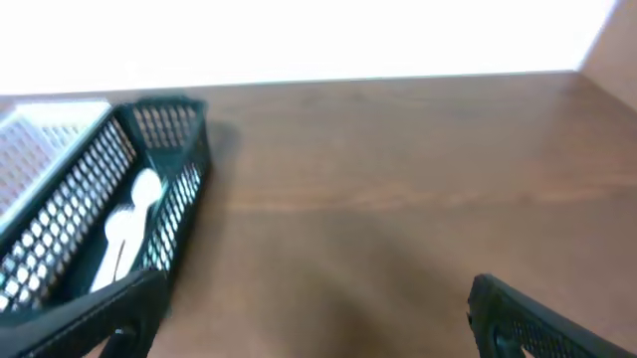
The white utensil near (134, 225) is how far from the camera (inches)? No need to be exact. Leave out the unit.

15

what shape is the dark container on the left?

It's a long rectangular basket with an open top.

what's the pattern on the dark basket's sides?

rows of small holes

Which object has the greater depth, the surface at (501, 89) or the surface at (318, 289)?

surface at (501, 89)

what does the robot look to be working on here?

probably sorting utensils with a basket

